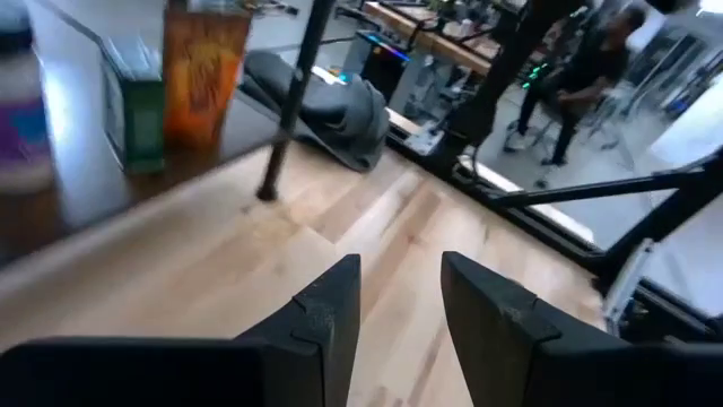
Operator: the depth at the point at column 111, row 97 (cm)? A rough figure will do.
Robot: 28 centimetres
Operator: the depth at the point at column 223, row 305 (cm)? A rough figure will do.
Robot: 36 centimetres
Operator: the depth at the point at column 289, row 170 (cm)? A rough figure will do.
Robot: 57 centimetres
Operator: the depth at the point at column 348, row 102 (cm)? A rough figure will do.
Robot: 64 centimetres
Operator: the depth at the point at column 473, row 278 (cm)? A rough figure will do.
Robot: 9 centimetres
